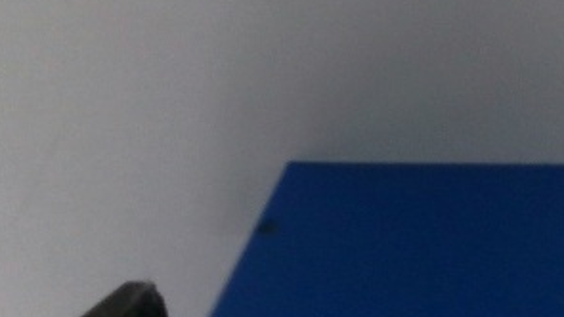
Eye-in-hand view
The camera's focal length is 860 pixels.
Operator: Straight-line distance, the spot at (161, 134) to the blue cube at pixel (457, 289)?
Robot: 6.1 cm.
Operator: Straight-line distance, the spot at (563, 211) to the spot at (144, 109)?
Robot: 6.4 cm.
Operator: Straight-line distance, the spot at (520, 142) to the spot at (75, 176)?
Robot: 6.9 cm.
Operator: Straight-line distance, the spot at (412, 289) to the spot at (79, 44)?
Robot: 6.8 cm.
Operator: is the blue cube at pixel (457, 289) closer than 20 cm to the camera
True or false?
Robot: True.
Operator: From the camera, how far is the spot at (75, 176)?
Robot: 13.9 cm.
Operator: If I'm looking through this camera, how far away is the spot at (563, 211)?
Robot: 11.0 cm.
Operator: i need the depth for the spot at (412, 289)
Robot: 9.0 cm.
